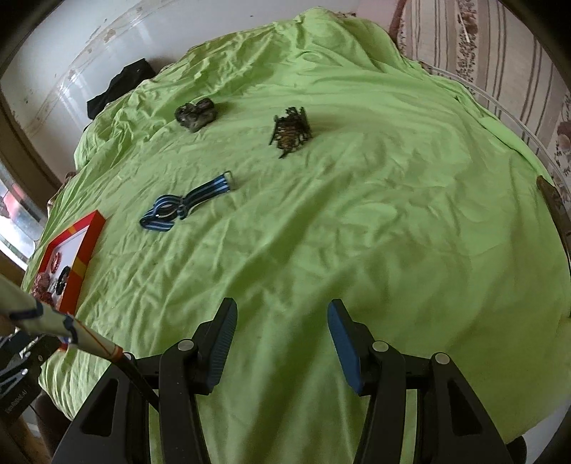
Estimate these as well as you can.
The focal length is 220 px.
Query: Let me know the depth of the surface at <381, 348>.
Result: Looks like 73 mm.
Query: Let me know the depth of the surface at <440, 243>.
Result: Looks like 139 mm.
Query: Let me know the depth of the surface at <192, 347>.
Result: Looks like 73 mm.
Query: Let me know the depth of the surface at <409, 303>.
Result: Looks like 120 mm.
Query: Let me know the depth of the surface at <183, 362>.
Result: Looks like 65 mm.
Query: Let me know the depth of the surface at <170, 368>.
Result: Looks like 61 mm.
